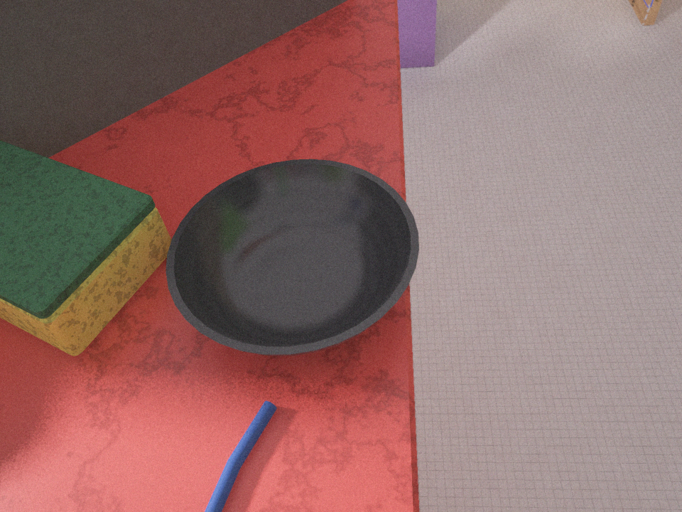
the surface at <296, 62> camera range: 13.6 inches
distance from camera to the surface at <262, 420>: 7.9 inches
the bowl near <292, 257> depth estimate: 9.7 inches
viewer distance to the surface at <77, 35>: 11.2 inches
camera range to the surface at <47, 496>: 7.7 inches
